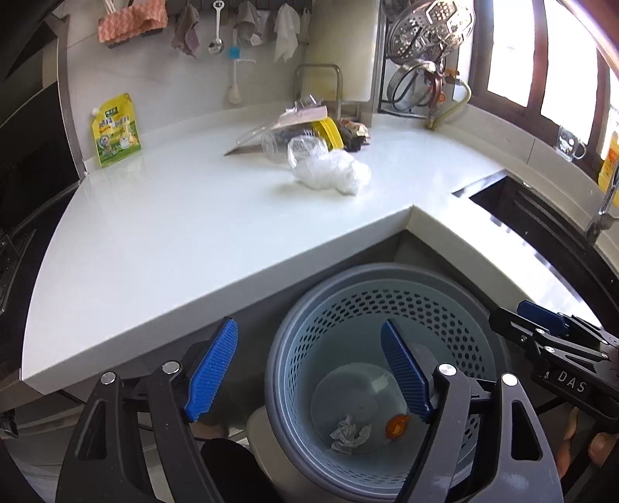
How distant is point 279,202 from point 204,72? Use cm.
Around 54.2 cm.
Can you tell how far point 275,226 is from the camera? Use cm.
Around 21.9 cm.
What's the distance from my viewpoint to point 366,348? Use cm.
Around 37.7 cm.
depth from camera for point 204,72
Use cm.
Around 44.2 cm.
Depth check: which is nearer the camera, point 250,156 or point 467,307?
Point 467,307.
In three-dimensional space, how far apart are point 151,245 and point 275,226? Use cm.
Around 12.7 cm.
